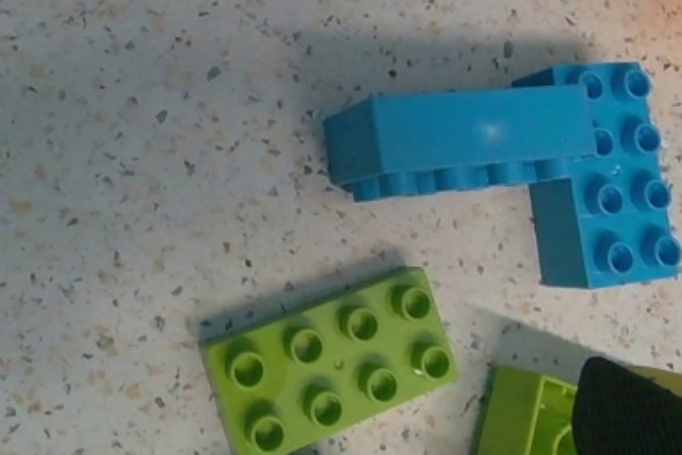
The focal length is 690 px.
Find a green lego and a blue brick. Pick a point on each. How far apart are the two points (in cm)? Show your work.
Green lego: at (297, 377), depth ≈ 17.3 cm
Blue brick: at (604, 233), depth ≈ 19.2 cm
Difference in the image plane ≈ 9.4 cm
Depth difference = 19.2 - 17.3 = 1.9 cm
Total distance = √(difference in the image plane² + depth difference²) = √(9.4² + 1.9²) = 9.6 cm
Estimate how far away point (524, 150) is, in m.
0.175
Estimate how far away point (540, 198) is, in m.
0.205
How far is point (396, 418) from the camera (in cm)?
18.8
